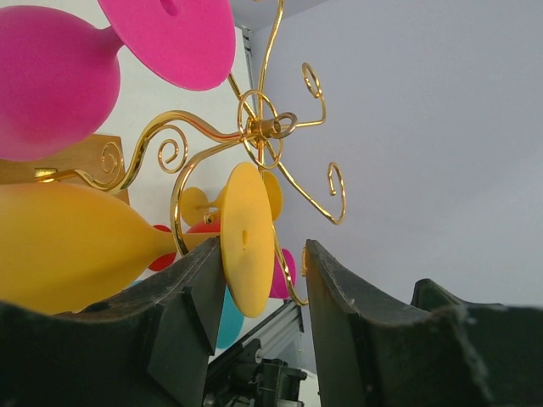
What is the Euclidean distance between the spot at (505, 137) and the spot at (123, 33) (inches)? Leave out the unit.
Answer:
29.2
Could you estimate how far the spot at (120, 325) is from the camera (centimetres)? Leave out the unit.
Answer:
5.2
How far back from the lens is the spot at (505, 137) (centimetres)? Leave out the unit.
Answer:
65.0
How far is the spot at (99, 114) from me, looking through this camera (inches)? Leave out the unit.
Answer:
7.8
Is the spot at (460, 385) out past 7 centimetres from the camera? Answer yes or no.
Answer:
No.
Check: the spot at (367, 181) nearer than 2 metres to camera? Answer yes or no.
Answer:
Yes.
